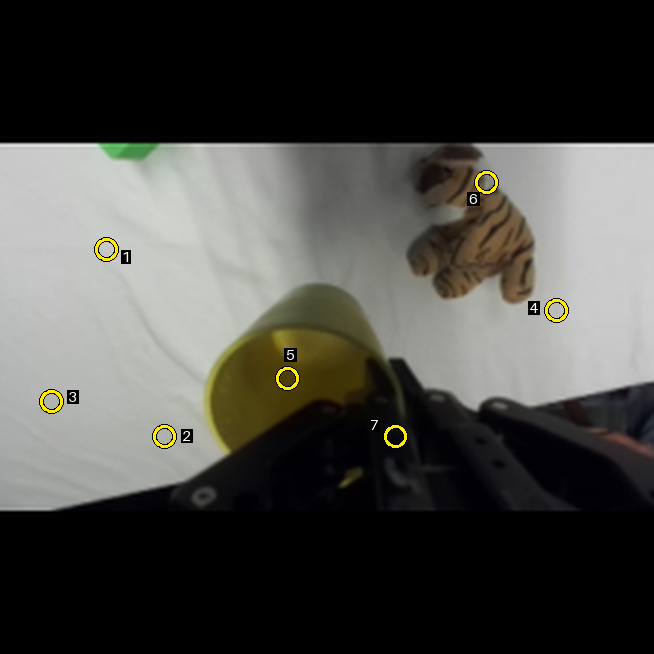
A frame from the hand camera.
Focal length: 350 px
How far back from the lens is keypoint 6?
Roughly 28.1 cm

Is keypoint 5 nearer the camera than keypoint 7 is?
No

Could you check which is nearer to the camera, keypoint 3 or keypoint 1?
Keypoint 1

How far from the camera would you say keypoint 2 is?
Roughly 46.3 cm

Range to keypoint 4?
Roughly 37.4 cm

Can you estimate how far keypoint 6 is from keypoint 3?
Roughly 54.2 cm

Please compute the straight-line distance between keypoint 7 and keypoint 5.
Roughly 11.6 cm

